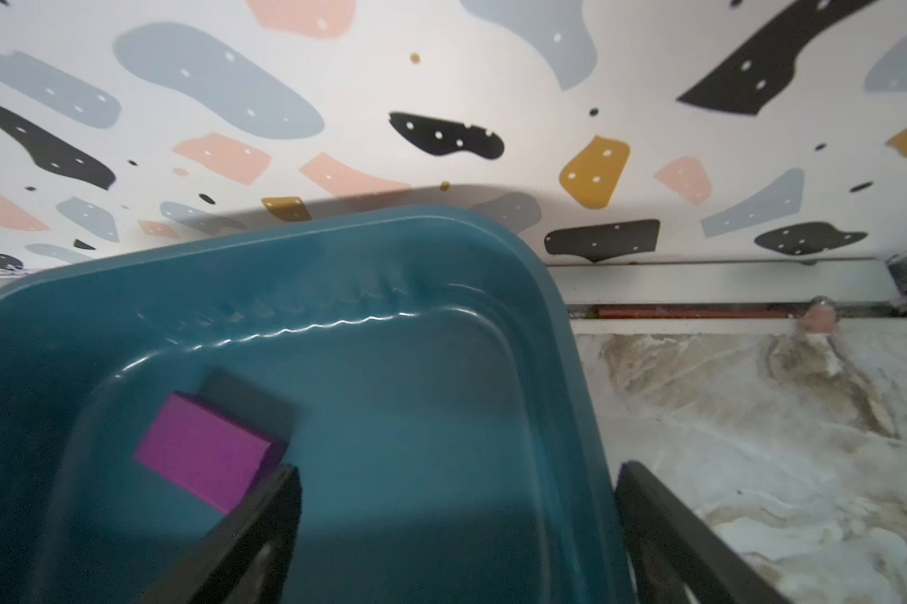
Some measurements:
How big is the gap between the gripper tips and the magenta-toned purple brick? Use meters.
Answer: 0.129
